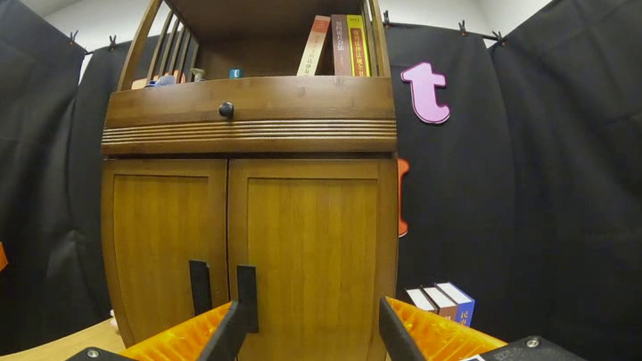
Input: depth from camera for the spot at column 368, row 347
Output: about 17.7 inches
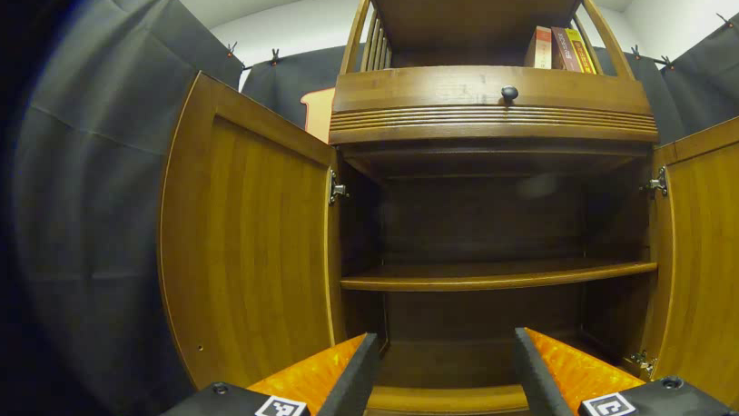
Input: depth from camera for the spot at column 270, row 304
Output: about 10.8 inches
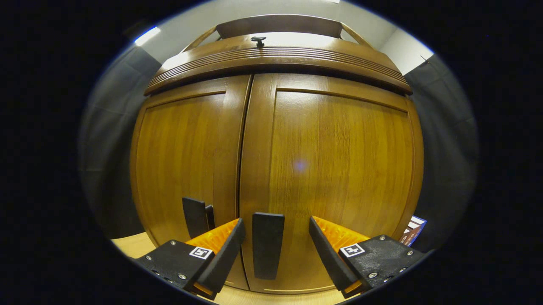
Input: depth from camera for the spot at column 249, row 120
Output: about 6.4 inches
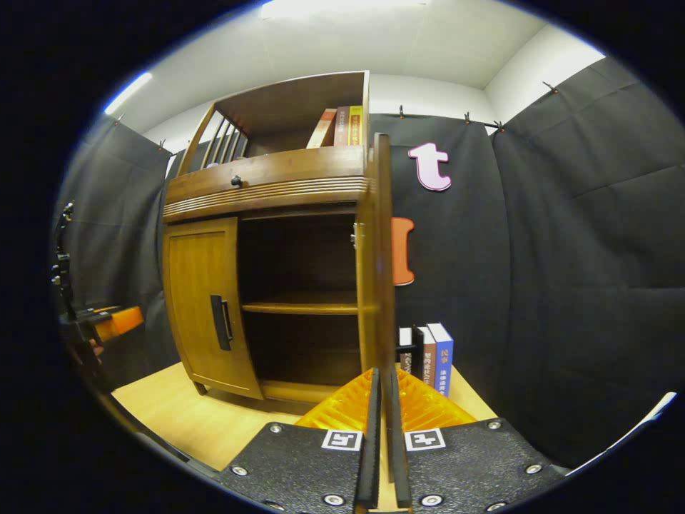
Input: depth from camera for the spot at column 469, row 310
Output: about 34.6 inches
